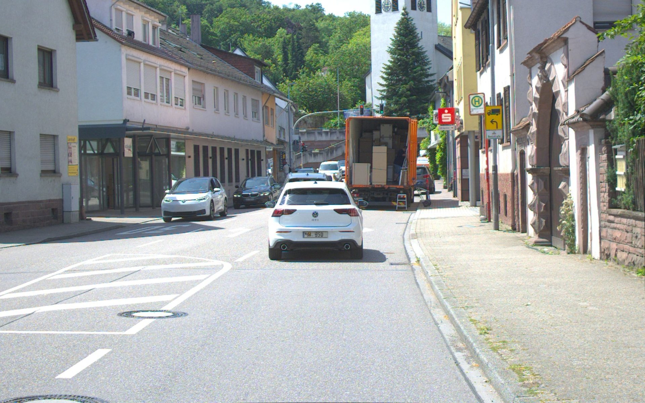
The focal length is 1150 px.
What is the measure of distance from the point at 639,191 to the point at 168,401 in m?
10.2

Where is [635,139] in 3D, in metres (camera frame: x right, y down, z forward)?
(4.48, -0.81, 16.36)

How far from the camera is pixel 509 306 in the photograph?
12.8 m

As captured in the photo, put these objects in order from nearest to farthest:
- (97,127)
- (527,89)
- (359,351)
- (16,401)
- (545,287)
(16,401)
(359,351)
(545,287)
(527,89)
(97,127)

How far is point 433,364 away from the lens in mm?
9506

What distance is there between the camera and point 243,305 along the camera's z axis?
13.8 m

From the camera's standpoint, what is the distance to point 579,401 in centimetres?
742

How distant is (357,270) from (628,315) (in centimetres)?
801

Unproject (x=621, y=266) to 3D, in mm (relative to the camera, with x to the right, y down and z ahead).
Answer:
(4395, 1001, 16788)

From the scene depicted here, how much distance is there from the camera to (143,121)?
157ft

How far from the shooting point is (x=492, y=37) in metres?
38.2

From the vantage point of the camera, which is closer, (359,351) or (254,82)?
(359,351)

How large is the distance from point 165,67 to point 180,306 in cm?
3849

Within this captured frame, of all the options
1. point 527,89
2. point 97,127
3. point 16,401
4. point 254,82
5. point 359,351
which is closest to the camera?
point 16,401

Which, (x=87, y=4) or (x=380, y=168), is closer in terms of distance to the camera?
(x=87, y=4)

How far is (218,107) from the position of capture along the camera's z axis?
61001 millimetres

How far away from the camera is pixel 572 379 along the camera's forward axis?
8.20 metres

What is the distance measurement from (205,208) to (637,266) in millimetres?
26243

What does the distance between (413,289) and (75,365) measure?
716cm

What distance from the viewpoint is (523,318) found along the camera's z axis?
1167 centimetres

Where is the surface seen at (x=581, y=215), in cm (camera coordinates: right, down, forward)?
(462, 33, 2038)

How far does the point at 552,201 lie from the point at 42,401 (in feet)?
61.5
